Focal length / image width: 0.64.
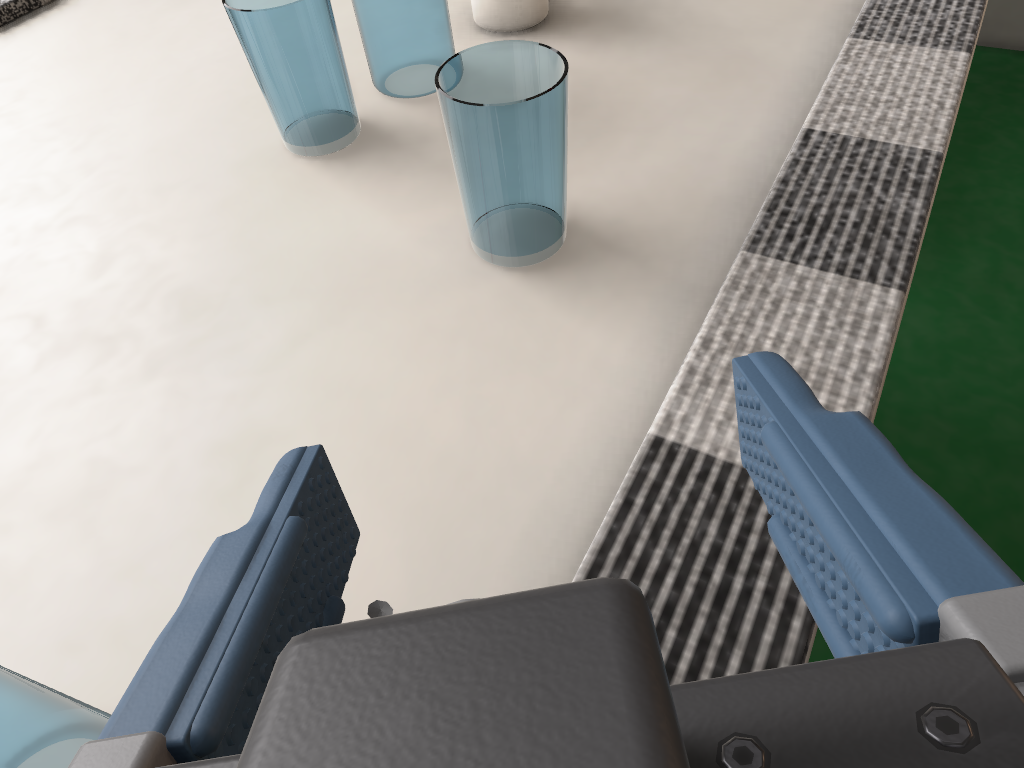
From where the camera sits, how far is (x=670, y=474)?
28.2 centimetres

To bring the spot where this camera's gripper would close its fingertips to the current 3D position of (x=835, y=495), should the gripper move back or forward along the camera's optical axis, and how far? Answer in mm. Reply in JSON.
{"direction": "back", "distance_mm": 56}

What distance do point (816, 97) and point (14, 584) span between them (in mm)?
569

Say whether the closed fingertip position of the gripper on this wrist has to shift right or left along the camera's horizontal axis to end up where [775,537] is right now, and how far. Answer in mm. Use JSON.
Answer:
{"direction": "right", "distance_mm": 46}

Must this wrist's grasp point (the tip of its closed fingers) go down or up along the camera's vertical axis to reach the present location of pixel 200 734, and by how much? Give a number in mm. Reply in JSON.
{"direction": "down", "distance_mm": 32}

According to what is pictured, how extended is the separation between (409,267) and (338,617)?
0.30 m

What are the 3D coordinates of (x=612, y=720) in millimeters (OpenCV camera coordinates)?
(6, 22, 43)

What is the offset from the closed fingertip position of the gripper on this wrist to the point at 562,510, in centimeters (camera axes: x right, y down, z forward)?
(1.7, 4.0, 13.8)

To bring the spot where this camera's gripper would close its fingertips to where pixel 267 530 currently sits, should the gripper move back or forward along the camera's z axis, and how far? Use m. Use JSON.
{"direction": "back", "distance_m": 0.029}

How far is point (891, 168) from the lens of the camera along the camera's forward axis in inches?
15.70

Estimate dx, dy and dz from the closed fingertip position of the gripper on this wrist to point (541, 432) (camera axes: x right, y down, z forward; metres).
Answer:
(0.009, 0.008, 0.166)

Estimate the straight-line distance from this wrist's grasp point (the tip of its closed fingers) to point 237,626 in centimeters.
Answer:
7.4

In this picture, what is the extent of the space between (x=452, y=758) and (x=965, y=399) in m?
1.41

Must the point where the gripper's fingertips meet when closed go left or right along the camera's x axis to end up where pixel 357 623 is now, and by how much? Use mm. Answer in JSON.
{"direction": "left", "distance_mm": 18}

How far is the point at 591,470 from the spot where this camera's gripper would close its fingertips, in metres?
0.15

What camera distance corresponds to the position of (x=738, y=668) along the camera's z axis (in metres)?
0.23

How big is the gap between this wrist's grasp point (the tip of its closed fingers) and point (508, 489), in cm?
15.1

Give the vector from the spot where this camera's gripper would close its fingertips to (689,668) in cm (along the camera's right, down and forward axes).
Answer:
(5.7, 8.3, 7.5)

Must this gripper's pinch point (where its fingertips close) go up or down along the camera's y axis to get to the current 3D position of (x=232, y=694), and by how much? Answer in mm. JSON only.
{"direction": "down", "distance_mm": 29}

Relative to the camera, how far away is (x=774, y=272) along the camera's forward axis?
352mm
